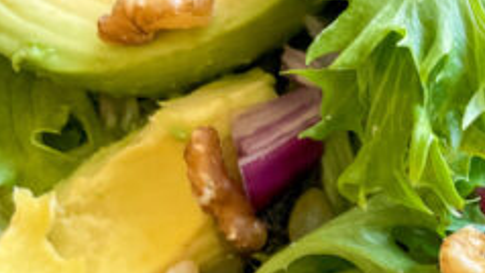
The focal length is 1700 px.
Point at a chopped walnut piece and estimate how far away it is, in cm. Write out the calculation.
Location: (221, 192)
Edges: (192, 133), (253, 251)
Size in pixels = sqrt((253 - 192)**2 + (251 - 133)**2) = 133 px
Actual size ~ 2.7 cm
Distance = focal length * actual size / size in pixels = 1700 * 2.7 / 133 = 34.5 cm
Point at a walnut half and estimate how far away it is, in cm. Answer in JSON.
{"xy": [155, 11], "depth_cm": 34.0}
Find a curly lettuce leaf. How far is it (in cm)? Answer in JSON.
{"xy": [443, 45], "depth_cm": 31.2}
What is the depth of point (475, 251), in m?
0.333
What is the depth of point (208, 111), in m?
0.355
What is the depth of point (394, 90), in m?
0.318
